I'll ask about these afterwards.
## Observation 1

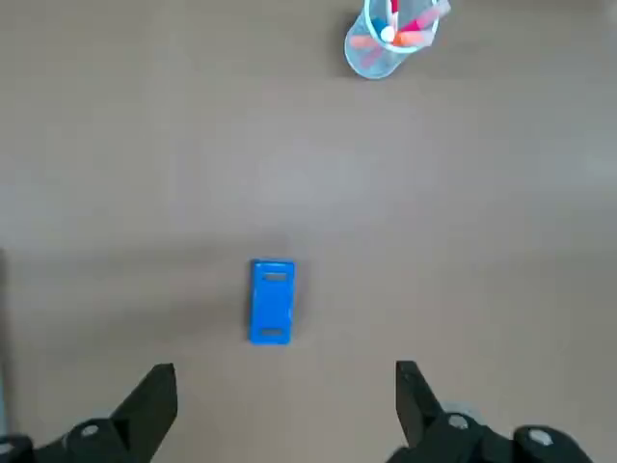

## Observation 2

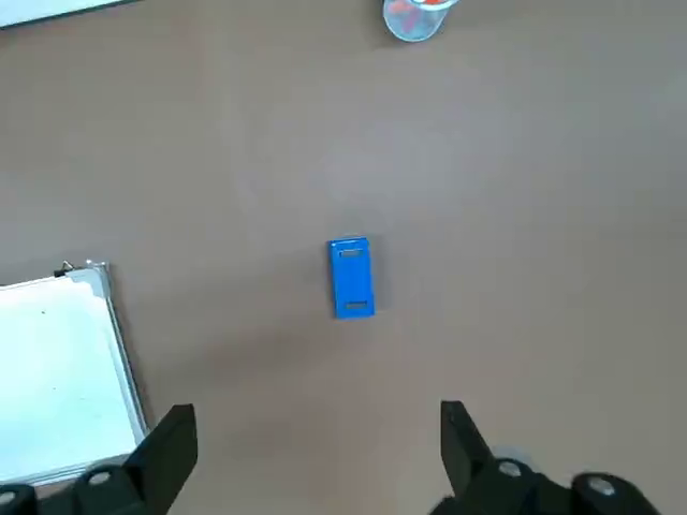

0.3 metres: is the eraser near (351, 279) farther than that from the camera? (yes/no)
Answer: Yes
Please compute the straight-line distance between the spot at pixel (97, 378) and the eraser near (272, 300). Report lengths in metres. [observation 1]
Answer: Straight line: 0.253 metres.
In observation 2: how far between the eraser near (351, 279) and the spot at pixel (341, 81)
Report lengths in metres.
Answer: About 0.269 metres, straight-line.
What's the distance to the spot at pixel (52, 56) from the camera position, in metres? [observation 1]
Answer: Roughly 0.453 metres from the viewpoint.
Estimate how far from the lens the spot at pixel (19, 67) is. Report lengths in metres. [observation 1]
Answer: Around 0.449 metres.
